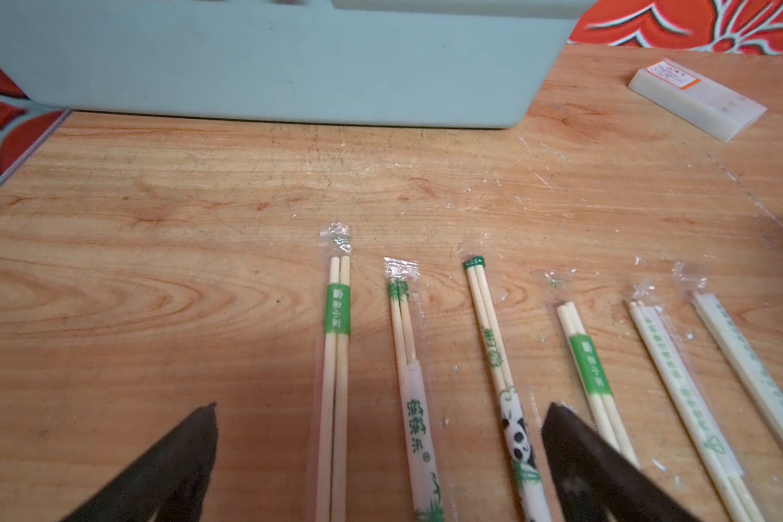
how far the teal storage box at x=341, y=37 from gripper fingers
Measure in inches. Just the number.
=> 8.1
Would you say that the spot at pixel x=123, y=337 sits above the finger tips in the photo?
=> yes
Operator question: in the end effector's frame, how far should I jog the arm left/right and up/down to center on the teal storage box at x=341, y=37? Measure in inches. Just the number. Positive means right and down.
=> [-0.9, -3.9]
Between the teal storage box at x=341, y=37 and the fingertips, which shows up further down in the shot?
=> the fingertips
